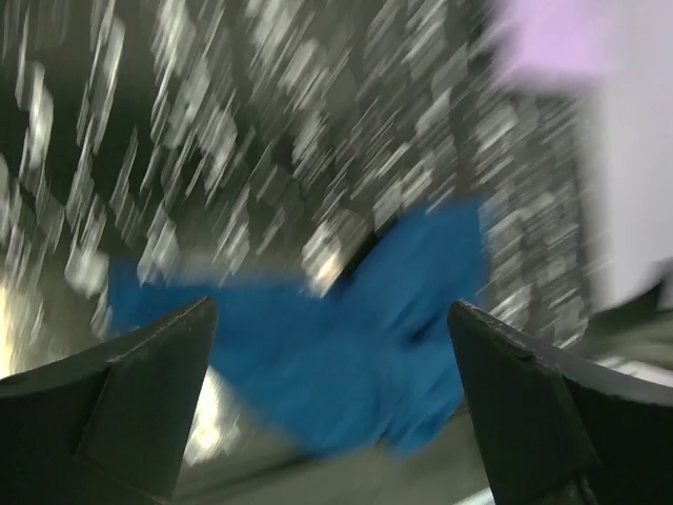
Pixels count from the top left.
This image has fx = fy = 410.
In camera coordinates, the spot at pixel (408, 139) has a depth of 53.4 centimeters.
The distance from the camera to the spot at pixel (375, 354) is 44.7 centimeters.
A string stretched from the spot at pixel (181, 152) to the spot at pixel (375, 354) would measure 28.6 centimeters.
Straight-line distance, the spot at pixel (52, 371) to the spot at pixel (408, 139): 50.9 centimeters.
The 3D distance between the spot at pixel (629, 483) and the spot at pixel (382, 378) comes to 39.2 centimeters.
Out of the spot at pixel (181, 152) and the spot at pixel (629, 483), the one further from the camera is the spot at pixel (181, 152).
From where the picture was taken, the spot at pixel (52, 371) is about 8.1 centimeters away.
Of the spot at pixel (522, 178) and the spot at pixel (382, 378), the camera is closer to the spot at pixel (382, 378).
